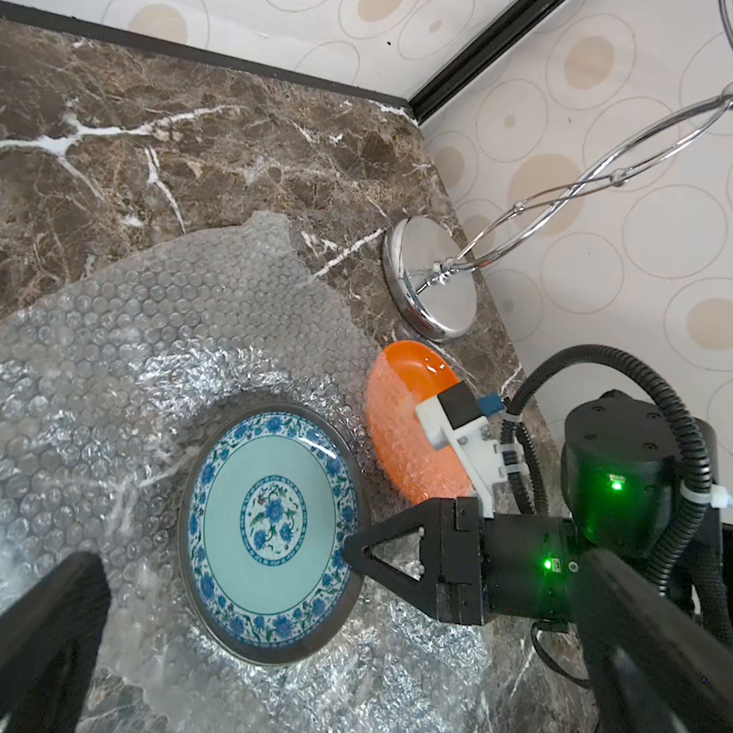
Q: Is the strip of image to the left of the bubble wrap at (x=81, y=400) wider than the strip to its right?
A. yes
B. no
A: B.
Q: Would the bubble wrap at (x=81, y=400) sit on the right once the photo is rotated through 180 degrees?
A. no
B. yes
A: B.
